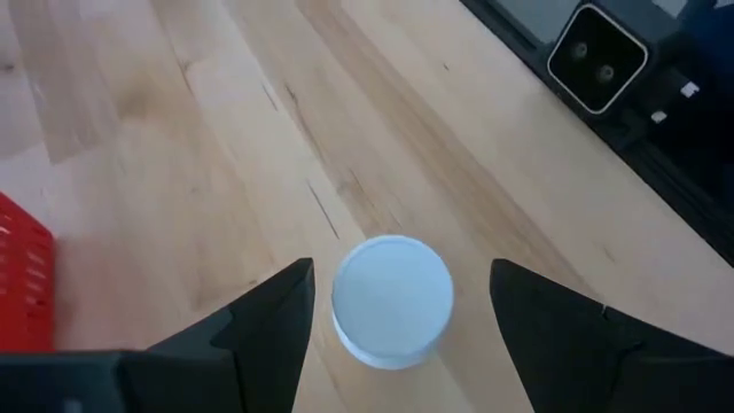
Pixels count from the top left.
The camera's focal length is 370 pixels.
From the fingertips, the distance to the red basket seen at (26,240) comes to 18.0 cm.
